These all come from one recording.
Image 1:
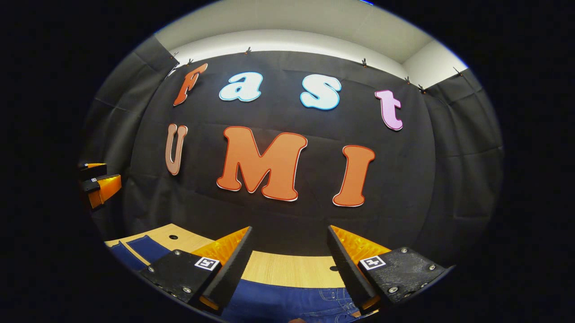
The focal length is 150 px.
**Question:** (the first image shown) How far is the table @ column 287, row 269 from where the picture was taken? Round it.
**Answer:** Roughly 49 centimeters.

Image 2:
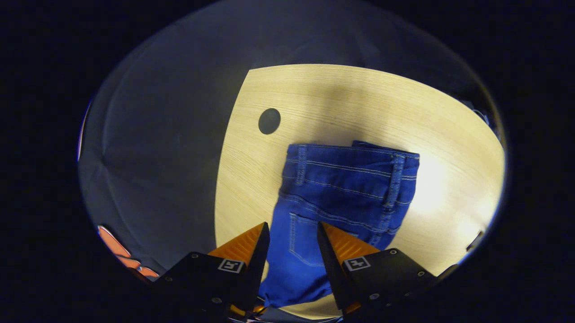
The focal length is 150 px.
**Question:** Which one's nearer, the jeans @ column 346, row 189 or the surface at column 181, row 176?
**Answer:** The jeans @ column 346, row 189 is the nearer one.

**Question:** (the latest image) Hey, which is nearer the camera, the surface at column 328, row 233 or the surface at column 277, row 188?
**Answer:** The surface at column 328, row 233 is nearer the lens.

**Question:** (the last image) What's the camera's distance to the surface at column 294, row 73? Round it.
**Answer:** The surface at column 294, row 73 sits about 23 centimeters away.

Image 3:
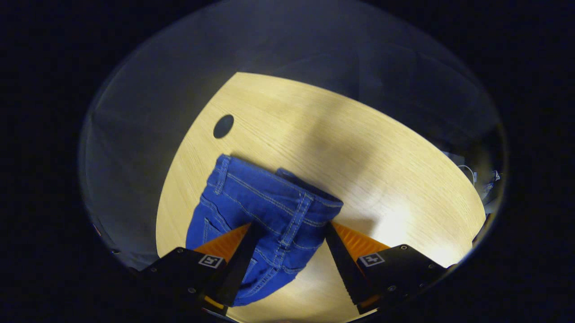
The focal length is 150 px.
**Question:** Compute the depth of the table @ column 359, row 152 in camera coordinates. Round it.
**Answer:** Its depth is about 14 centimeters.

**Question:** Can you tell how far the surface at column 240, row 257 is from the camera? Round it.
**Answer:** Maybe 8 centimeters.

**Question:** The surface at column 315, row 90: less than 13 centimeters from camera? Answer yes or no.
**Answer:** No

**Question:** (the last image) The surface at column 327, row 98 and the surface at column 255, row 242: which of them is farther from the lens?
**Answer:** That would be the surface at column 327, row 98.

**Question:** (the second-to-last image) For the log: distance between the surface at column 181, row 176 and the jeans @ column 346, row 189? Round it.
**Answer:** Roughly 31 centimeters in a straight line.

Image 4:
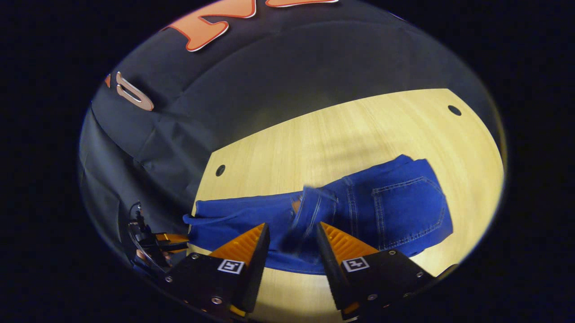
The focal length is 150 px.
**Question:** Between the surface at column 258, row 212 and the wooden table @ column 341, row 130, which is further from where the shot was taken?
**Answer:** The farther one is the wooden table @ column 341, row 130.

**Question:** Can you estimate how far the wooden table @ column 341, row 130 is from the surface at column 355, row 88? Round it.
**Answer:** approx 15 centimeters

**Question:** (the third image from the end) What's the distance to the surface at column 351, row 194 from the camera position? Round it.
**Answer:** Around 17 centimeters.

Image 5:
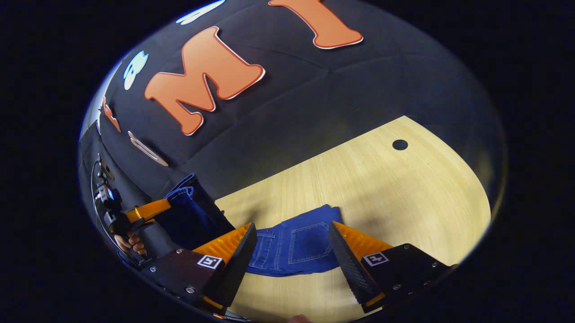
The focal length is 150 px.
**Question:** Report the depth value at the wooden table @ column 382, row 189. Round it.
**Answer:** About 32 centimeters.

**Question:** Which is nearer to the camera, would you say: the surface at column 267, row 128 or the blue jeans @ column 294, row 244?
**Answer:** The blue jeans @ column 294, row 244 is in front.

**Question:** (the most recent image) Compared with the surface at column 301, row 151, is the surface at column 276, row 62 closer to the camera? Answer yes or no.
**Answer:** Yes

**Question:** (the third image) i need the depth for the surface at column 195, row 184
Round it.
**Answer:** It's about 24 centimeters away.

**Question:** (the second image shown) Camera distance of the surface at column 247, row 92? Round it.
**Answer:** It's 29 centimeters away.

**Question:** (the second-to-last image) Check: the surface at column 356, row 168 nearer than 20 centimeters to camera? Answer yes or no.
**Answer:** No

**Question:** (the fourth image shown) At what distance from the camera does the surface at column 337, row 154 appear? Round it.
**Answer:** I'd estimate 32 centimeters.

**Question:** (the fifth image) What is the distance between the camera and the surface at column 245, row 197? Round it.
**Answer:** The surface at column 245, row 197 sits about 64 centimeters away.

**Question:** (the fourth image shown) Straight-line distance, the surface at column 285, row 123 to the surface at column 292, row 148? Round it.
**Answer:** Approximately 14 centimeters.

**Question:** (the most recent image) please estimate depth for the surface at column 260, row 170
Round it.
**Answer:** 59 centimeters or so.

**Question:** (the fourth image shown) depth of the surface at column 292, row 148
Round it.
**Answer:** Its depth is about 39 centimeters.

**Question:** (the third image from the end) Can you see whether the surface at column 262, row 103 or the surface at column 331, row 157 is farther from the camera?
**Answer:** My answer is the surface at column 262, row 103.

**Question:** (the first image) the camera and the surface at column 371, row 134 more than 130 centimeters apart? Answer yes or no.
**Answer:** No

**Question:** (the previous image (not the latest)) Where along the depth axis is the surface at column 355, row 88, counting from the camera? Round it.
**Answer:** Looks like 31 centimeters.

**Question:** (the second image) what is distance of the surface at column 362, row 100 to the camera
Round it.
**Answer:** Somewhere near 17 centimeters.

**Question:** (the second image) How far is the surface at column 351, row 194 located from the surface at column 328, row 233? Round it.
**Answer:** That's roughly 7 centimeters.

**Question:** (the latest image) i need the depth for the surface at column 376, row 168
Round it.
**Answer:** 38 centimeters, roughly.

